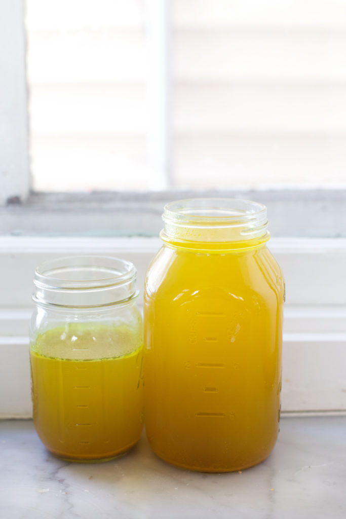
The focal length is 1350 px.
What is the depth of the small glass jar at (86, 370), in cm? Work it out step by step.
Edge pixels: (86, 255), (86, 460)
True size ~ 13.8 cm
Apparent size = 460 - 255 = 205 px
Depth = focal length * true size / apparent size = 1350 * 13.8 / 205 = 90.9 cm
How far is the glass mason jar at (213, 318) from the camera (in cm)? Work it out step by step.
Edge pixels: (213, 199), (213, 472)
True size ~ 17.9 cm
Apparent size = 472 - 199 = 273 px
Depth = focal length * true size / apparent size = 1350 * 17.9 / 273 = 88.5 cm
